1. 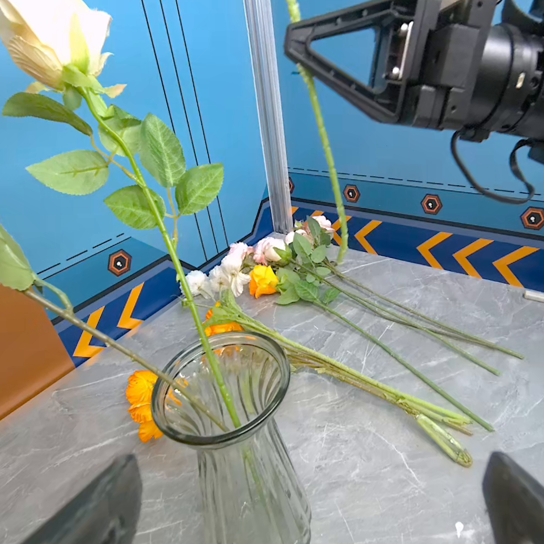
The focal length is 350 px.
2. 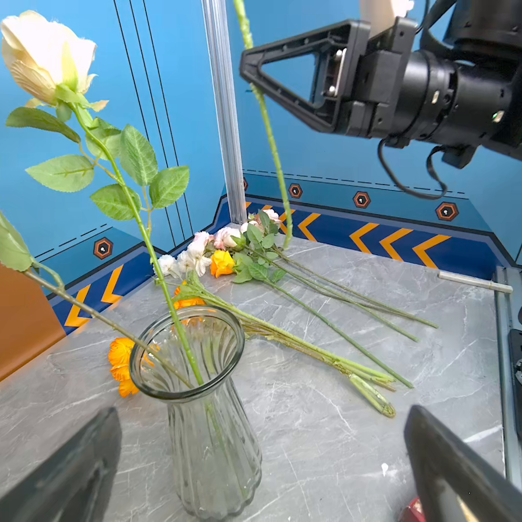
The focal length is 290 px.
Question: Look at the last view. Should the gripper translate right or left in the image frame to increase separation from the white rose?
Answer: Right.

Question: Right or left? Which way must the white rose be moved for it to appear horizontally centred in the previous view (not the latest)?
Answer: Right.

